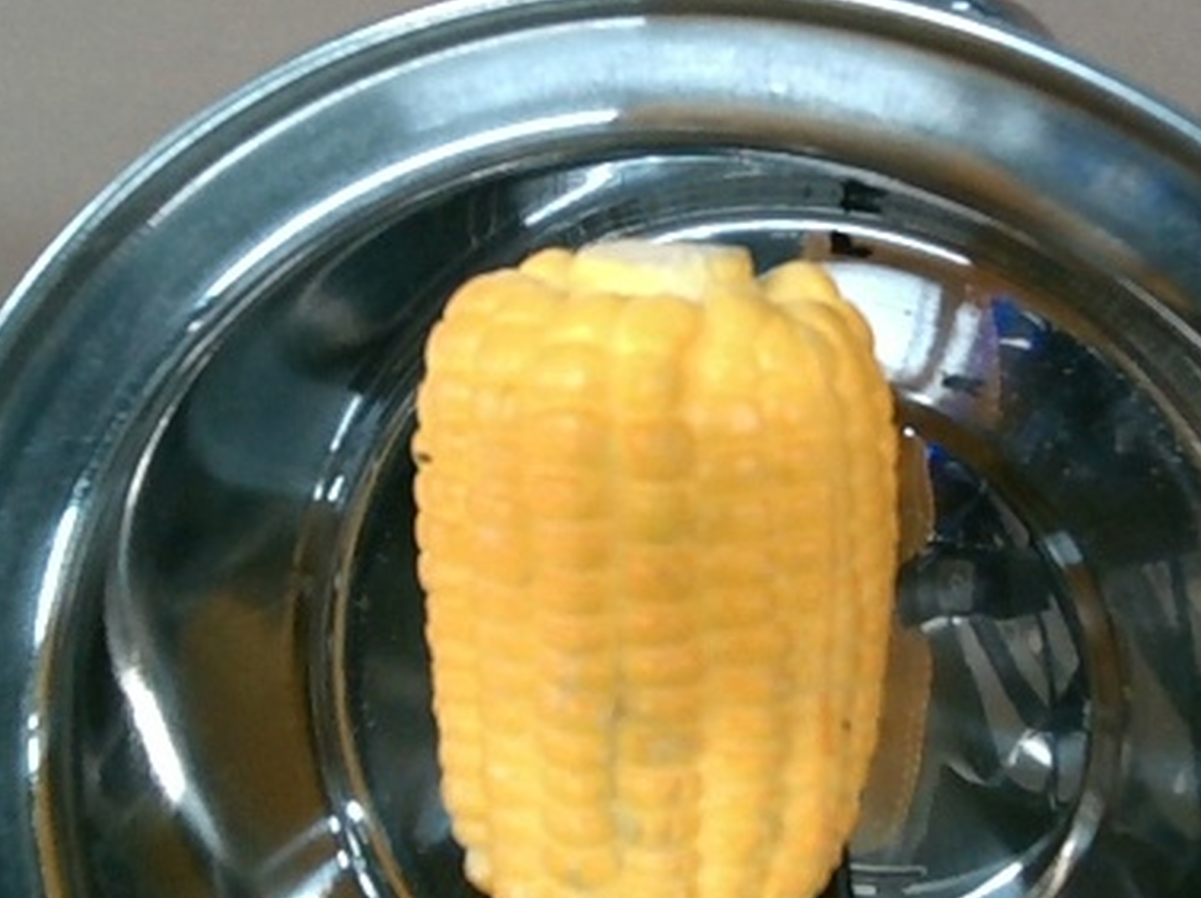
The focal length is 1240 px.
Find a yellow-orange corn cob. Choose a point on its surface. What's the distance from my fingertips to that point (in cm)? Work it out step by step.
Where the fingertips would meet: pixel (675, 889), depth ≈ 16.4 cm
Yellow-orange corn cob: pixel (654, 421), depth ≈ 10.5 cm
Forward = object depth - fingertip depth = 10.5 - 16.4 = -5.9 cm
Right of the fingertips ≈ 0.2 cm
Down from the fingertips ≈ -6.1 cm
Distance = √(forward² + right² + down²) = √((-5.9)² + 0.2² + (-6.1)²) = 8.5 cm
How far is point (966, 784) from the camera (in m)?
0.228
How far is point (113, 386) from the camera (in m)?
0.160
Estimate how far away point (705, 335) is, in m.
0.110
